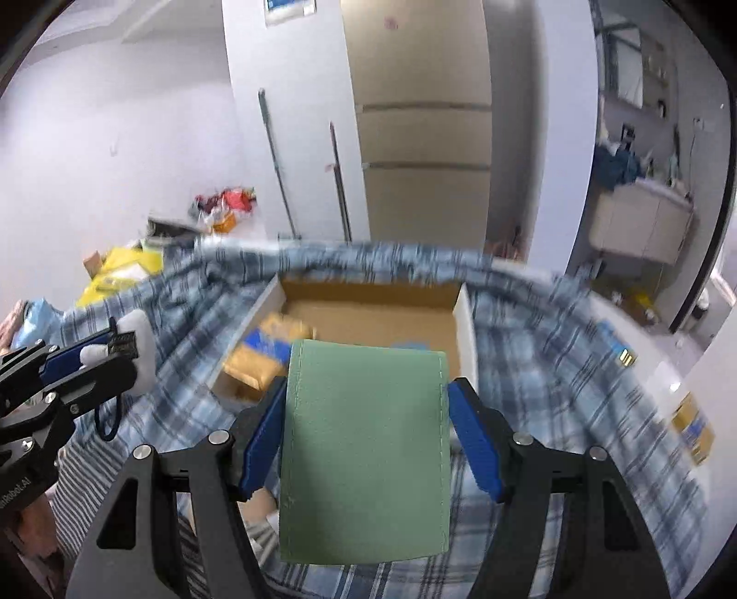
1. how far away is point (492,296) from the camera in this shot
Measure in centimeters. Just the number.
35.7
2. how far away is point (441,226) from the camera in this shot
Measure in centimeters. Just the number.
116.4
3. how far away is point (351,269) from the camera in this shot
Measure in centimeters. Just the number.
43.2
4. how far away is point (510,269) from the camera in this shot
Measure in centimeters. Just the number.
33.9
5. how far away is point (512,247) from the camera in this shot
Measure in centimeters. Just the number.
136.0
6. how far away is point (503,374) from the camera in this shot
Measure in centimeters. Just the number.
26.9
